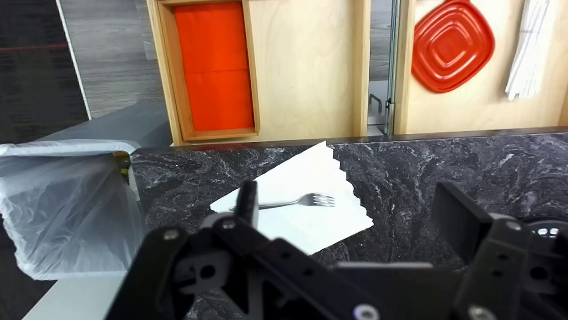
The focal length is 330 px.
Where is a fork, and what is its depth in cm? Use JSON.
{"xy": [312, 199], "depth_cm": 60.2}
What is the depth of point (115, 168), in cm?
119.4
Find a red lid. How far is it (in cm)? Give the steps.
Position in the image: (454, 40)
Edge pixels: (425, 16), (473, 76)
Size in pixels = √((473 − 425)² + (76 − 16)²) = 77 px
True size ≈ 15.8 cm
Distance = focal length × true size / size in pixels = 330 × 15.8 / 77 = 67.7 cm
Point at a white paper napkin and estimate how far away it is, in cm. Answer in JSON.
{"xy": [312, 227], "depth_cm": 62.4}
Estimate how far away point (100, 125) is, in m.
1.006
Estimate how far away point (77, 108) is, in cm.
142.3
